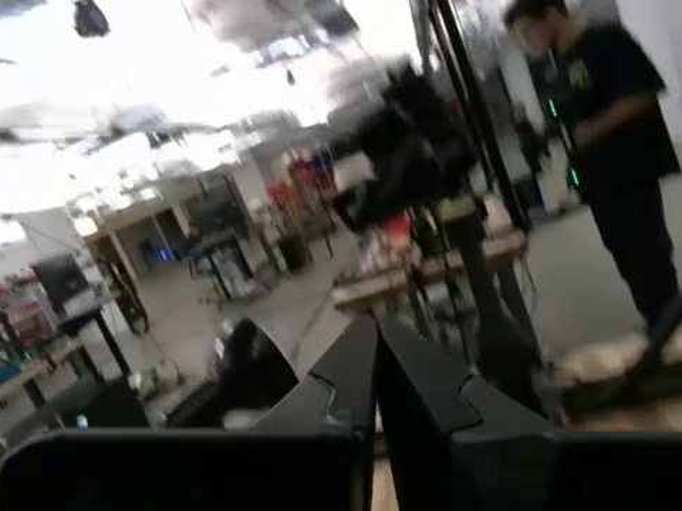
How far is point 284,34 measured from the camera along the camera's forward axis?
4.889m

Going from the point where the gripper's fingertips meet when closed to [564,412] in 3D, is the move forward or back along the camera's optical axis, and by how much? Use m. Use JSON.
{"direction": "forward", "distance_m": 0.601}

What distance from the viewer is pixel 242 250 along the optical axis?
5793 mm

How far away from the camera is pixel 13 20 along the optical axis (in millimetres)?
2608

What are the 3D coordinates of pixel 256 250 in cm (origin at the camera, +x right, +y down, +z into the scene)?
(-106.6, -6.1, 581.1)

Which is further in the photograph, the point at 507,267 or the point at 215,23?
the point at 215,23

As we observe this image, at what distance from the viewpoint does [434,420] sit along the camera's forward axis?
6.3cm

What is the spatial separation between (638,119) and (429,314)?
152.0 centimetres

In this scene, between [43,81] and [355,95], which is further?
[355,95]

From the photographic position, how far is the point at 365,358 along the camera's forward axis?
8.1 cm

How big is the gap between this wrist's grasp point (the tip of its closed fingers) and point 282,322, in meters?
4.814

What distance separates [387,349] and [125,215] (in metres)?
5.813

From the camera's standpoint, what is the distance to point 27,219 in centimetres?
463.6

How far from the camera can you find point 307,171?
5783mm

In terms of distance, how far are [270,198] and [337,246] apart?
113.7 cm

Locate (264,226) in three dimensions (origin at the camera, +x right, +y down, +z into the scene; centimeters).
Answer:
(-95.5, -36.4, 579.5)

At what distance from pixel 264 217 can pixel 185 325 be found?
161.6 cm

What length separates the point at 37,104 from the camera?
3.848 m

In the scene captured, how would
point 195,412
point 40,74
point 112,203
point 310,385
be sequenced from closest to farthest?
1. point 310,385
2. point 195,412
3. point 40,74
4. point 112,203

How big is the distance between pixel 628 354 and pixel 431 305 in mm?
2172

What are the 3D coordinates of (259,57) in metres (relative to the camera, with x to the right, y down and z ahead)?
(-0.909, -2.203, 5.119)

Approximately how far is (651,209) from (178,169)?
481.9 centimetres

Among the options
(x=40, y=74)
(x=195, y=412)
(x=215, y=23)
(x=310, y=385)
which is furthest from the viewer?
(x=215, y=23)

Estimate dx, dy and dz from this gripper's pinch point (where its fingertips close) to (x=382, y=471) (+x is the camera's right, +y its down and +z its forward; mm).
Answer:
(59, 338, 644)

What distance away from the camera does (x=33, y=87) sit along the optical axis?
3663 millimetres

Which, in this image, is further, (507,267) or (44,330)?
(44,330)

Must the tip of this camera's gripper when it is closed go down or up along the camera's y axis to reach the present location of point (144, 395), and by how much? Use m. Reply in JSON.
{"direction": "down", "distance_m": 1.259}
